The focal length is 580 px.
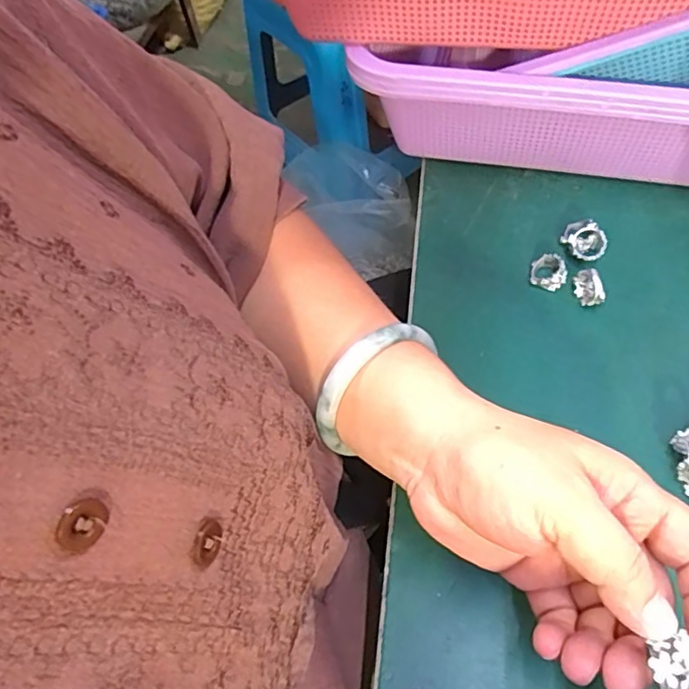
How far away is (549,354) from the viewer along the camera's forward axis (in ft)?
1.080

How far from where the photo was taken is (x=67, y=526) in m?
0.148

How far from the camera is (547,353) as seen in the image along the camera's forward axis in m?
0.330

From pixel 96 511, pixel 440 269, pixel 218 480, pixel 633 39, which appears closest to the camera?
pixel 96 511

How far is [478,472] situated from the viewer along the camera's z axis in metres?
0.200

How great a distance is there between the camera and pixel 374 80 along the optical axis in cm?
34.2

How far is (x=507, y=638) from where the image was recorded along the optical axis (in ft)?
0.845

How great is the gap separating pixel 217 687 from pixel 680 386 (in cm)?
27.5

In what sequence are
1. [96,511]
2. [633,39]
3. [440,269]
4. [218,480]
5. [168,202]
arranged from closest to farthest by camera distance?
[96,511] < [218,480] < [168,202] < [633,39] < [440,269]

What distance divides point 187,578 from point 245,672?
36mm

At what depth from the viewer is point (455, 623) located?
0.264m

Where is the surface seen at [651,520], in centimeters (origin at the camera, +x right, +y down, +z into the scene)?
(11.3, 6.5, 20.5)

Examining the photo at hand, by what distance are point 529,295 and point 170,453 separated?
25.6 cm

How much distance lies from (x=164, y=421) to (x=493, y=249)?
0.269 metres

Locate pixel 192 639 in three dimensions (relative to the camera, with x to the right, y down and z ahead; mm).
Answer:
(-41, 82, 167)

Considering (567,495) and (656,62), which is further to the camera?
(656,62)

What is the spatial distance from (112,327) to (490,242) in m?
0.272

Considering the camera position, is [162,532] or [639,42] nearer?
[162,532]

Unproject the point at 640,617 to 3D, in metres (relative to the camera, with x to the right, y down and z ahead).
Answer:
(0.096, 0.088, 0.181)

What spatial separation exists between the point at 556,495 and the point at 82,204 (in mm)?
174

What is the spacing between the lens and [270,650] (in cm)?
19.0

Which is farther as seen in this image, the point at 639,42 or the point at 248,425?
the point at 639,42

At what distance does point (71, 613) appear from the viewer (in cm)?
14.9
